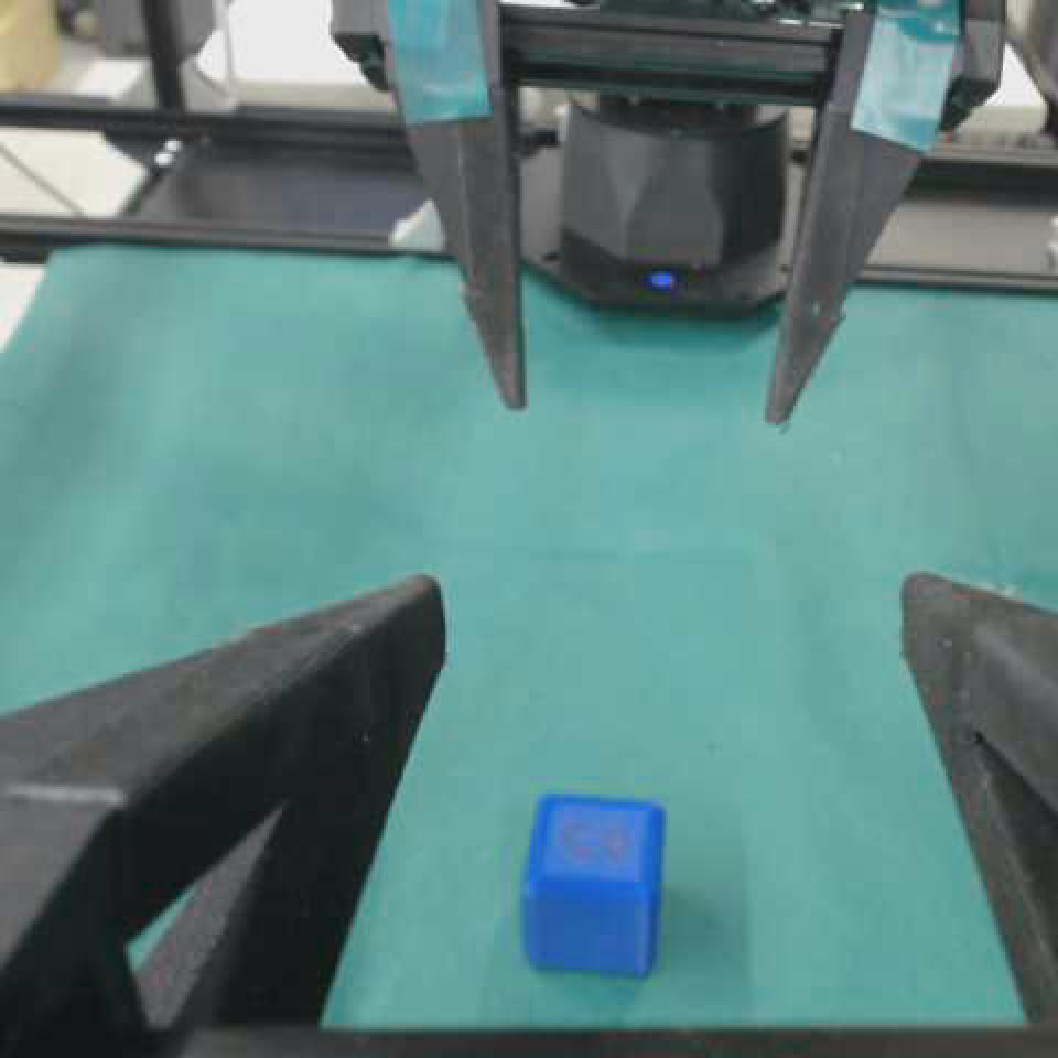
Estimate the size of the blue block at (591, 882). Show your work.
Physical size ≈ 5.3 cm
Edges: (585, 972), (598, 798)
Apparent size = √((598 - 585)² + (972 - 798)²) = 174 px
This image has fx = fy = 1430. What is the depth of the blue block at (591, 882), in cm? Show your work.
Distance from the camera = focal length · physical size / apparent size = 1430 · 5.3 / 174 = 43.6 cm
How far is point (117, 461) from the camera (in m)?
0.594
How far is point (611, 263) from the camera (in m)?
0.729
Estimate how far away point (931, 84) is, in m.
0.267
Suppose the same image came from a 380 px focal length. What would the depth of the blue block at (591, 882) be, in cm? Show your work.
Distance from the camera = focal length · physical size / apparent size = 380 · 5.3 / 174 = 11.6 cm
